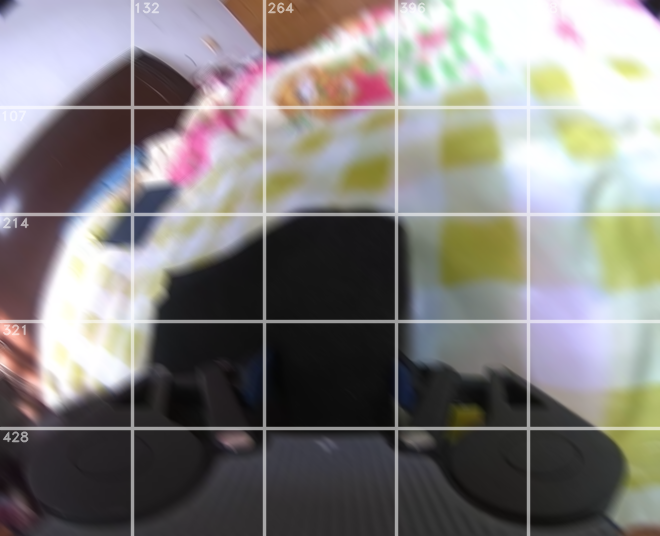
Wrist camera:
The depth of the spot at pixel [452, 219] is 8 inches.
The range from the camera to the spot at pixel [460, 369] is 6 inches.
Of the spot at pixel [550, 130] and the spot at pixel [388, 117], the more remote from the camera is the spot at pixel [388, 117].
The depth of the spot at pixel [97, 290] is 21 inches.
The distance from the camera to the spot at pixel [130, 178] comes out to 29 inches.
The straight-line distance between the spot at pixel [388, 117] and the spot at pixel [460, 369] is 12 inches.
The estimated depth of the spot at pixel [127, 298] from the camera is 18 inches.
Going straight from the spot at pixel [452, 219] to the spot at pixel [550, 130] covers 5 inches.
